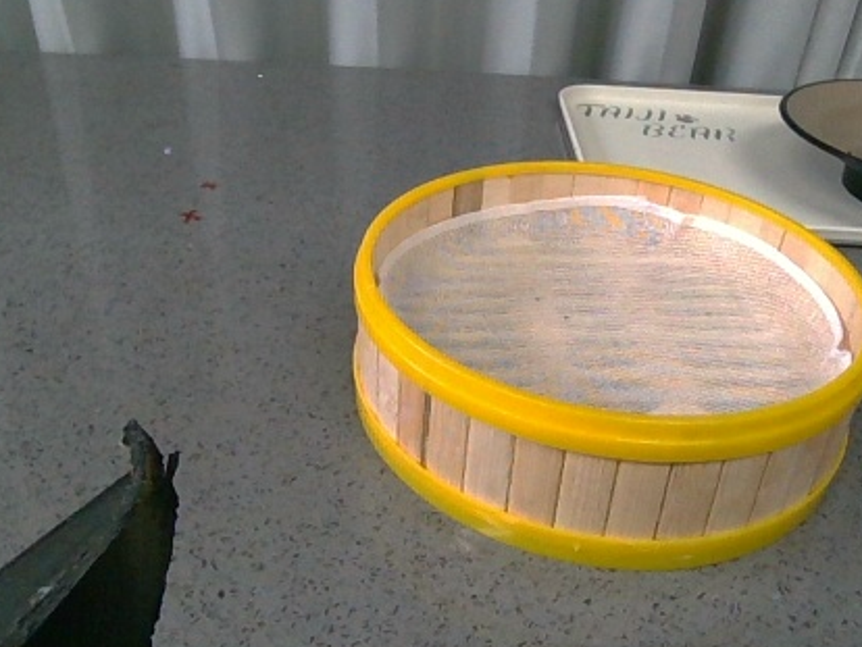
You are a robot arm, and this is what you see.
> The round yellow-rimmed wooden steamer basket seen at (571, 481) left of the gripper? Answer yes or no.
No.
> Looking down the gripper's axis, how far ahead of the tips is the round yellow-rimmed wooden steamer basket in meters? Number only.
0.139
